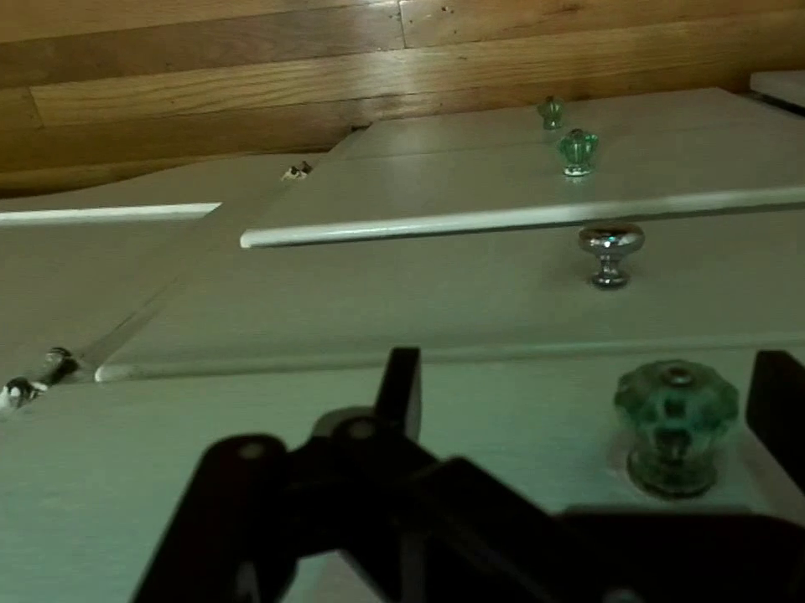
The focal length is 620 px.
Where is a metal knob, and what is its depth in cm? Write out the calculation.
Location: (609, 255)
Opposite edges: (611, 224), (611, 288)
Apparent span = 288 − 224 = 64 px
Actual span ≈ 3.1 cm
Distance from the camera = focal length × actual span / apparent span = 620 × 3.1 / 64 = 30.0 cm
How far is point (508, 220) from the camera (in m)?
0.397
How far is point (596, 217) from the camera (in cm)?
39.3
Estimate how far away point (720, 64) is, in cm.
80.3
